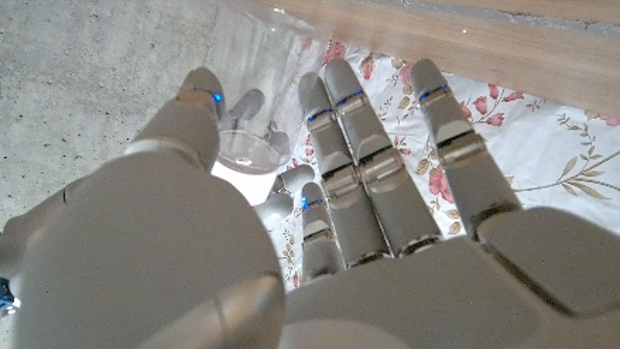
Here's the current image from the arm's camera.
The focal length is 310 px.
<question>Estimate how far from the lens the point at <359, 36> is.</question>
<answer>54.2 cm</answer>
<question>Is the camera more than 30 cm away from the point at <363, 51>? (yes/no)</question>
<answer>Yes</answer>
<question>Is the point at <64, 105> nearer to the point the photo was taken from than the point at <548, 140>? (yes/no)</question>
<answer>No</answer>
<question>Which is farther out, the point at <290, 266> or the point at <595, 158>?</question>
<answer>The point at <290, 266></answer>
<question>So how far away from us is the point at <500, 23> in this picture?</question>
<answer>26.8 cm</answer>
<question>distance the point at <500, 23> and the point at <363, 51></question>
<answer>41.8 cm</answer>
